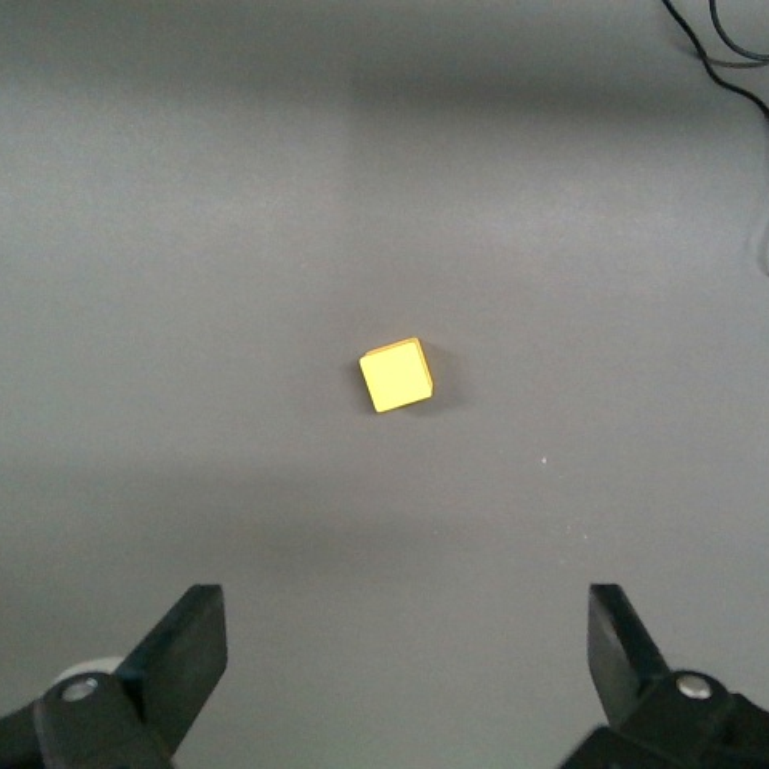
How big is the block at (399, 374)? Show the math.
Real size ≈ 5.3 cm
Endpoints: (368, 385), (427, 365)
Apparent size = √((427 - 368)² + (385 - 365)²) = 62 px
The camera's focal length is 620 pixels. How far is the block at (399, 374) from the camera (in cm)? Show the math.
Distance from the camera = focal length × real size / apparent size = 620 × 5.3 / 62 = 53.0 cm
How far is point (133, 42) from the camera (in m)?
0.540
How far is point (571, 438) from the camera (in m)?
0.586
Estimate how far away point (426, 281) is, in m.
0.567
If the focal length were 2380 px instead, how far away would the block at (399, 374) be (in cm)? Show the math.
Distance from the camera = focal length × real size / apparent size = 2380 × 5.3 / 62 = 203.5 cm
